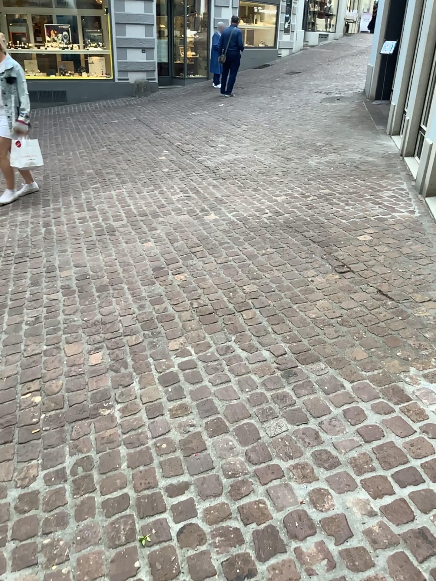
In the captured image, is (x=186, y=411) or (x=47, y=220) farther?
(x=47, y=220)

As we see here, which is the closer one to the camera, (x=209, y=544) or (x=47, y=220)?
(x=209, y=544)

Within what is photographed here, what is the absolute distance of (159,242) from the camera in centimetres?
384

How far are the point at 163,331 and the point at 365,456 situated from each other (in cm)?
128

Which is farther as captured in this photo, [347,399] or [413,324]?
[413,324]

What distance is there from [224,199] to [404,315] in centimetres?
241

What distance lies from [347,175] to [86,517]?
423cm

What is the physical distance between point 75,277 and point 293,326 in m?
1.66

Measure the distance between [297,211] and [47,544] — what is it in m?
3.24

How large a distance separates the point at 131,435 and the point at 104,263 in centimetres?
186

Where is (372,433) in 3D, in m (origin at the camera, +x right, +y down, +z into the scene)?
(0.60, 0.57, 1.86)

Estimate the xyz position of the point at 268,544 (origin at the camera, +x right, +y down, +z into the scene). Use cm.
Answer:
(16, 81, 151)

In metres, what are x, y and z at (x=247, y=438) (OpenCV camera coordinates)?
(0.12, 0.60, 1.90)

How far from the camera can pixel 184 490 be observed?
171 cm

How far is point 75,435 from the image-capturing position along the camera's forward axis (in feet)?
6.62

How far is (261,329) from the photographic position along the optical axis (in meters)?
2.59

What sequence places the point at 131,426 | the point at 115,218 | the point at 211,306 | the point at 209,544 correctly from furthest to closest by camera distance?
the point at 115,218 > the point at 211,306 > the point at 131,426 > the point at 209,544

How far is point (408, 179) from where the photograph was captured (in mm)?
4707

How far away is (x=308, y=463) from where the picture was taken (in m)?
1.76

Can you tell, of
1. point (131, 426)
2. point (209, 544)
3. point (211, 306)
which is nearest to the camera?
point (209, 544)

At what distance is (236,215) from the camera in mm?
4207

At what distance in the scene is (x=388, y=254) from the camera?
330 cm

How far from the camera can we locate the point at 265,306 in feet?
9.20
